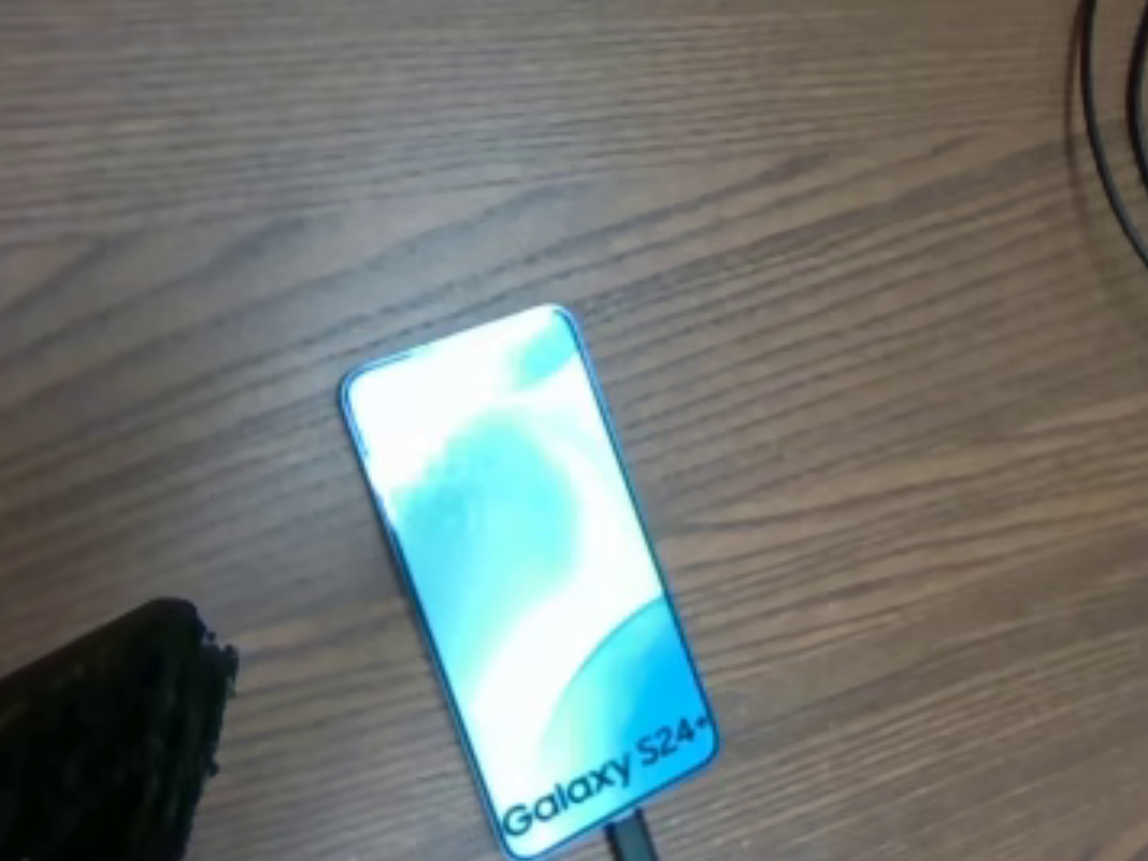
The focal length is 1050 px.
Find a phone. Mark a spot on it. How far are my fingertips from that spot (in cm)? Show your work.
Where the fingertips would meet: pixel (717, 660), depth ≈ 9.5 cm
Phone: pixel (478, 417), depth ≈ 32.4 cm
Forward = object depth - fingertip depth = 32.4 - 9.5 = 22.9 cm
Right of the fingertips ≈ -7.6 cm
Down from the fingertips ≈ 0.6 cm
Straight-line distance = √(forward² + right² + down²) = √(22.9² + (-7.6)² + 0.6²) = 24.1 cm
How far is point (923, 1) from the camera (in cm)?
42.8
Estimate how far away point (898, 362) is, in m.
0.40
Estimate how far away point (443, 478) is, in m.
0.32
